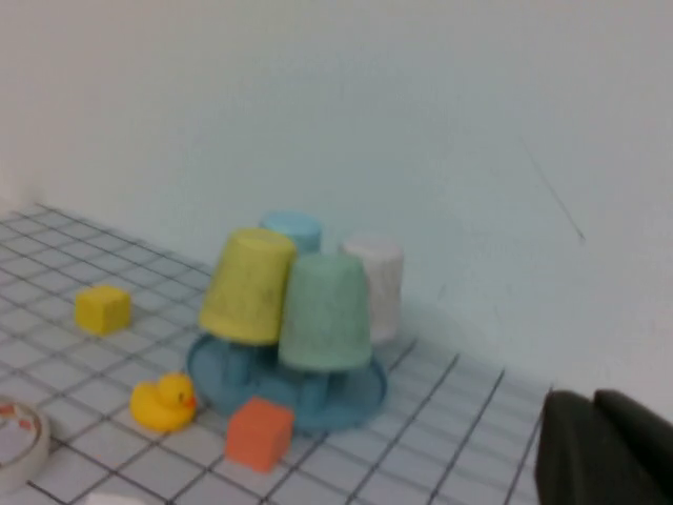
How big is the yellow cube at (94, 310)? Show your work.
Real size ≈ 4.9 cm
Edges: (75, 310), (130, 310)
Size in pixels = 130 − 75 = 55 px
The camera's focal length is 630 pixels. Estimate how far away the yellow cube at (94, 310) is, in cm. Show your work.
Distance from the camera = focal length × real size / size in pixels = 630 × 4.9 / 55 = 56.1 cm
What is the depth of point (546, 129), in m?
0.56
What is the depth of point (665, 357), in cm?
57.3
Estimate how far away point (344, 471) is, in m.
0.46
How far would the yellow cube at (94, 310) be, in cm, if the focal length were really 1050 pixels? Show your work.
Distance from the camera = focal length × real size / size in pixels = 1050 × 4.9 / 55 = 93.5 cm
